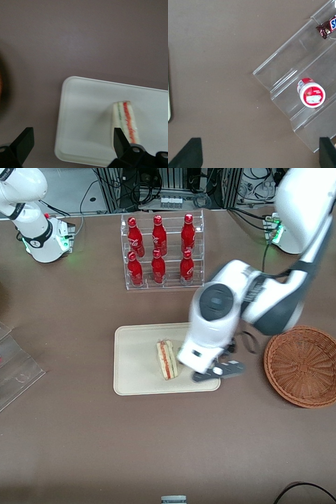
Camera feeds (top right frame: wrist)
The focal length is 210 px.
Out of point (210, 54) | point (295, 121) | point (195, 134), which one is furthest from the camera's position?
point (195, 134)

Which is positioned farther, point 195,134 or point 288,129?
point 195,134

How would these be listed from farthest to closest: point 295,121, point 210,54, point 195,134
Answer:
point 195,134 → point 210,54 → point 295,121

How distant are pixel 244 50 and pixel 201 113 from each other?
232 mm

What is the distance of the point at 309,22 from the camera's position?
548mm

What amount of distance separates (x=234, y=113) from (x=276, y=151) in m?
0.175

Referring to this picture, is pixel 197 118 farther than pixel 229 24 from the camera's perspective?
Yes

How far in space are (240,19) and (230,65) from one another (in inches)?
5.30

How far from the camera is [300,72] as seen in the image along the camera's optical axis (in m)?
0.574

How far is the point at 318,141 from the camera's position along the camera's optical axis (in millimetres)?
563

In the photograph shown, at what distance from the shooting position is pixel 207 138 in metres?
0.672

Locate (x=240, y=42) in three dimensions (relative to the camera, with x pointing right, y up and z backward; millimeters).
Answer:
(-33, 119, -587)

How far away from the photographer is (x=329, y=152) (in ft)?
0.382

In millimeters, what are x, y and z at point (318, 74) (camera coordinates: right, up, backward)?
(190, 27, -576)

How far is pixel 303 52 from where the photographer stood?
57.0 cm

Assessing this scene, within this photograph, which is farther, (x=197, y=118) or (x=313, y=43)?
(x=197, y=118)

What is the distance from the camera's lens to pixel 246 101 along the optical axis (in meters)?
0.622

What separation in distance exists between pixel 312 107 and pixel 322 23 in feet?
0.735

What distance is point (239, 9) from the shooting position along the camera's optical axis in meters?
0.566

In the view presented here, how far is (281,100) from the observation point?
0.593m

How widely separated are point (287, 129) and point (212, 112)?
9.13 inches

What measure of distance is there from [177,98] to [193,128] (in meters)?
0.104

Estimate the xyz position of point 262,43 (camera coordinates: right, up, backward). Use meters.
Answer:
(0.030, 0.114, -0.580)
